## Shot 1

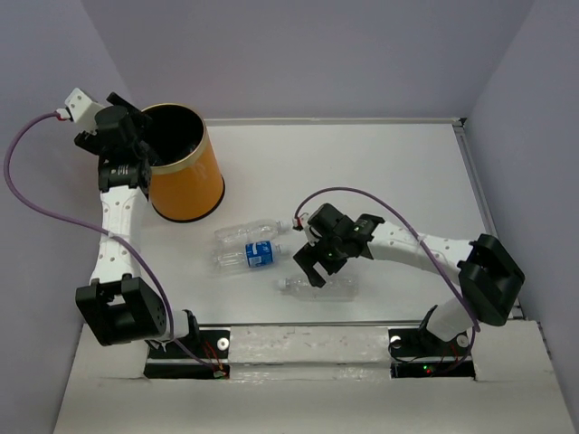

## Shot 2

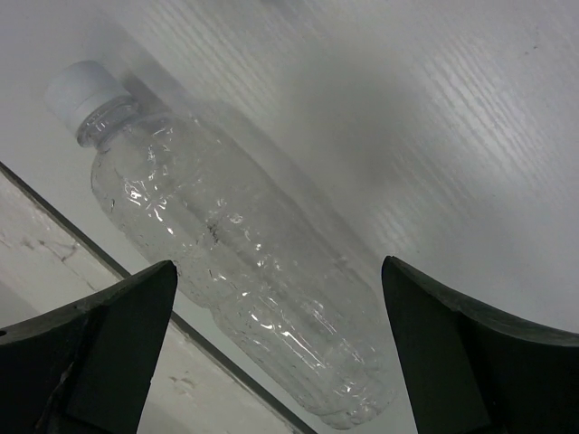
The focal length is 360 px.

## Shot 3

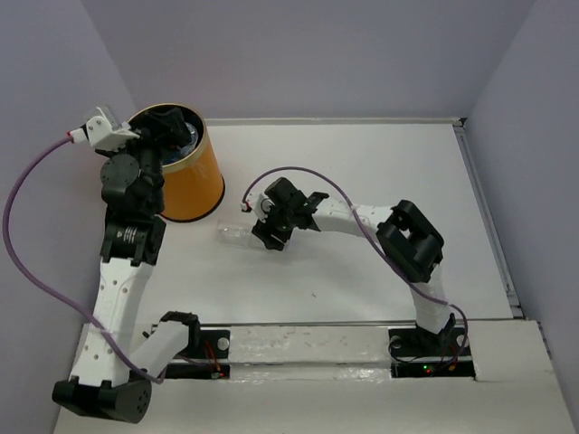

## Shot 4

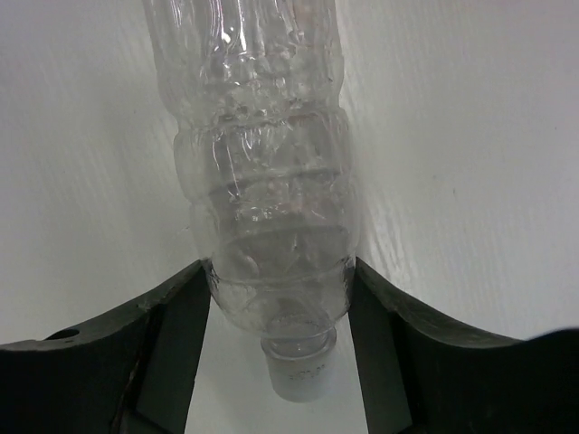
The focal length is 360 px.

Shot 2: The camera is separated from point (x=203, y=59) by 16.1 centimetres.
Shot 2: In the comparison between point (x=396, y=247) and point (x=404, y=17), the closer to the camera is point (x=404, y=17).
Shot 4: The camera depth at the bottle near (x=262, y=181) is 13.0 centimetres.
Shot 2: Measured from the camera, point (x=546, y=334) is 6.8 centimetres away.
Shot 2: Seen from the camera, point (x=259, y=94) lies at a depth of 16.5 centimetres.
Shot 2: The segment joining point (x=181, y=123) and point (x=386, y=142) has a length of 10.0 centimetres.
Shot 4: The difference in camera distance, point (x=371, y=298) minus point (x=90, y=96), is -5.5 centimetres.
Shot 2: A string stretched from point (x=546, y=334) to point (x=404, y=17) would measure 12.8 centimetres.
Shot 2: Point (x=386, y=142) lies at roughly 16.7 centimetres from the camera.
